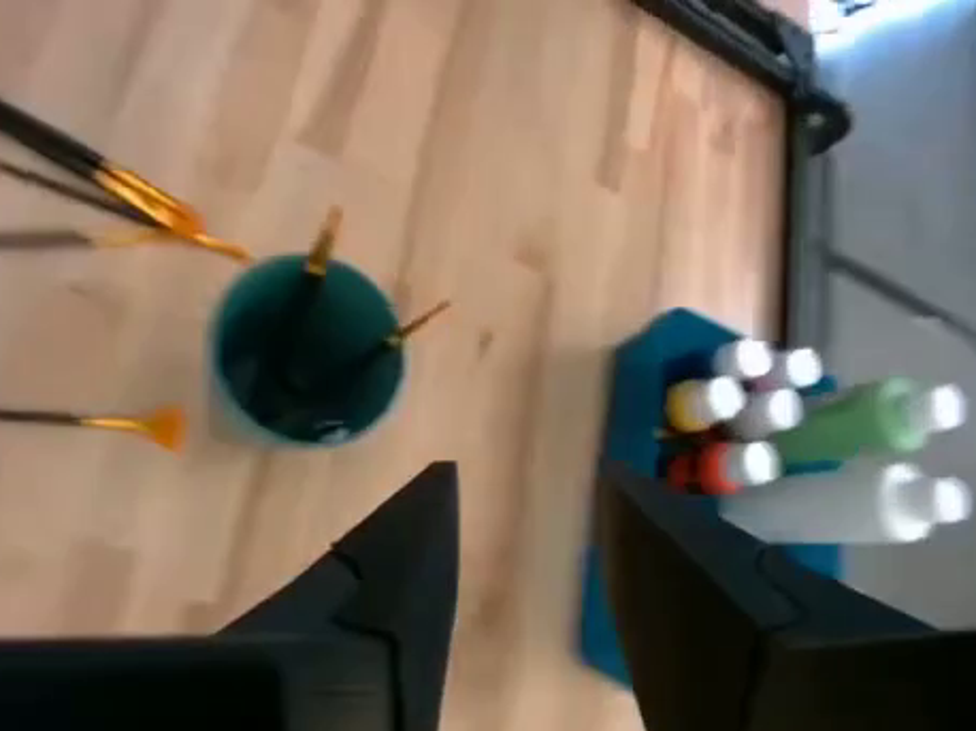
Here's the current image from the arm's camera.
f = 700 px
Input: Tell me how much farther the gripper must advance to line up with the cup. Answer in centimetres.
Output: 22 centimeters
Input: Tell me whether the cup is left or right of the end effector.
Output: left
Input: What's the approach distance from the fingertips to the paintbrush @ column 160, row 425 in centimetres?
Output: 25 centimeters
Input: If the end effector travels 10 centimeters straight along where it's pointed, does it stop short of the white bottle @ column 874, row 501? Yes or no?
Output: yes
